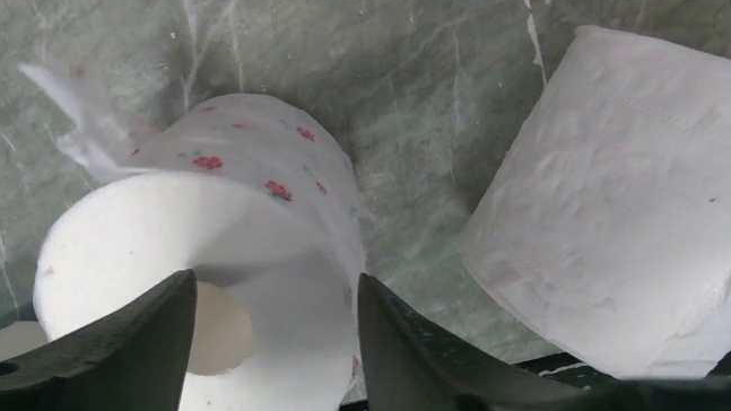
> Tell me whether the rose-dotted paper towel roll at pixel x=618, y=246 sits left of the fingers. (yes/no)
No
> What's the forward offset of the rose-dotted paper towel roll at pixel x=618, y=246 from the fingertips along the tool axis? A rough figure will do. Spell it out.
Fifteen millimetres
